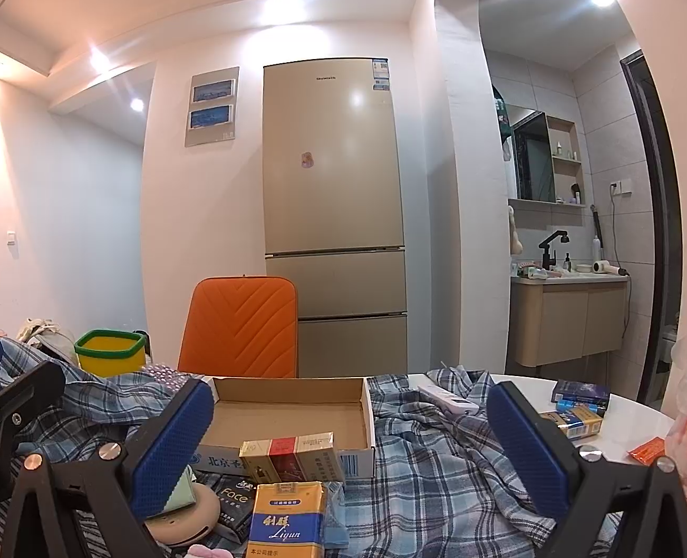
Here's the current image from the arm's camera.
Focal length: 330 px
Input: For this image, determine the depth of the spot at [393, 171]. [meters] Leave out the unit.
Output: 1.172
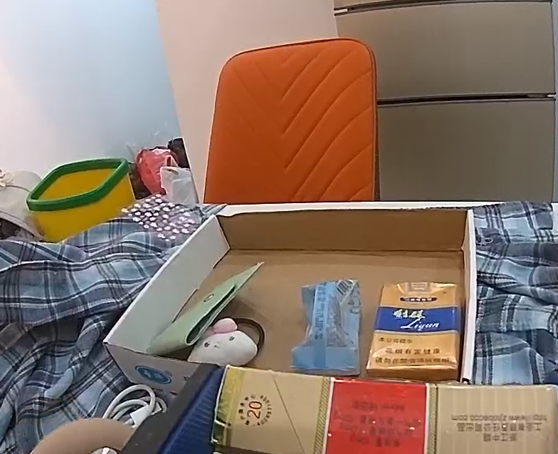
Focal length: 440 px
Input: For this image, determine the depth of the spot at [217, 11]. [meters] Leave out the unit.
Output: 1.613
